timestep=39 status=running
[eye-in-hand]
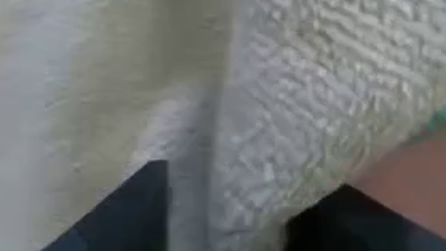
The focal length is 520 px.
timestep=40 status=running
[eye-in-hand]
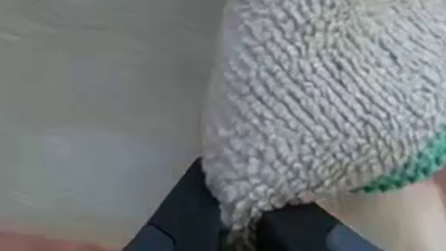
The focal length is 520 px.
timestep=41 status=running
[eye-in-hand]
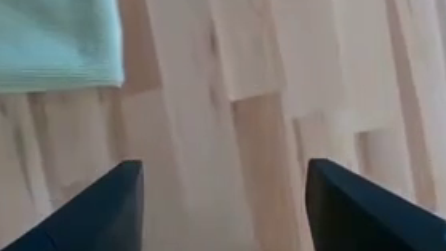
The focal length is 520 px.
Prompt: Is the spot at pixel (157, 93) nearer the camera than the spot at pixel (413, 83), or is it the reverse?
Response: The spot at pixel (157, 93).

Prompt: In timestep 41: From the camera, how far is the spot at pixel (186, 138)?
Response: 14.0 in.

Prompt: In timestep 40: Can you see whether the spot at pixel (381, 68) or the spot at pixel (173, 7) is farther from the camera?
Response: The spot at pixel (173, 7).

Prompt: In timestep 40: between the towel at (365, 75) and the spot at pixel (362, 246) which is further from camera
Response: The towel at (365, 75).

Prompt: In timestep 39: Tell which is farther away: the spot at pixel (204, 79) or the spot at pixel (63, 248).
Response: The spot at pixel (204, 79).

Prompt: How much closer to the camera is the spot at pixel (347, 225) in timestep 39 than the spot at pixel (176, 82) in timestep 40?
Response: 4.3 in.

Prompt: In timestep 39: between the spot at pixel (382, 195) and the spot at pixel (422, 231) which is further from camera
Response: The spot at pixel (382, 195).

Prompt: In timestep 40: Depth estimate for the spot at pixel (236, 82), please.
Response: 3.6 in.

